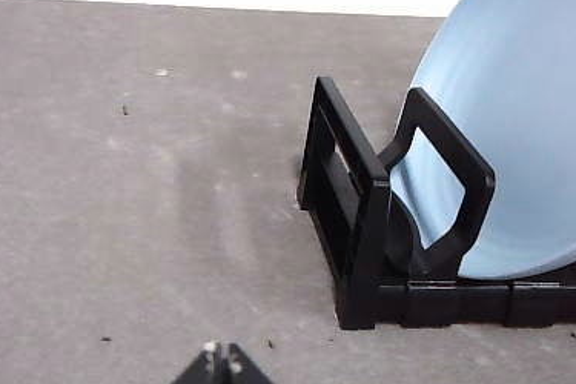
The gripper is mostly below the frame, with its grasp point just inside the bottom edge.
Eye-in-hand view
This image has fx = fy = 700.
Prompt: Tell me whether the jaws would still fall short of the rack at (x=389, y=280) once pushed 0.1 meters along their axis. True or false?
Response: true

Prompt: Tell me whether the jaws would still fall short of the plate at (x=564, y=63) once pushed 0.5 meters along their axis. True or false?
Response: false

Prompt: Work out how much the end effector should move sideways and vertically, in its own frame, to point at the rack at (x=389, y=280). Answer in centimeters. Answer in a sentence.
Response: The alignment correction needed for the rack at (x=389, y=280) in the end effector's frame is 8 centimeters to the right and 6 centimeters down.

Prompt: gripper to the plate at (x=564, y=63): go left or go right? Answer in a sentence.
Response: In this image, the plate at (x=564, y=63) sits on the gripper's right.

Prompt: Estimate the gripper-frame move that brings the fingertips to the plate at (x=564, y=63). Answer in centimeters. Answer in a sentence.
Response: Using the gripper's own axes, the move from the fingertips to the plate at (x=564, y=63) is 17 centimeters to the right, 3 centimeters up and 24 centimeters forward.

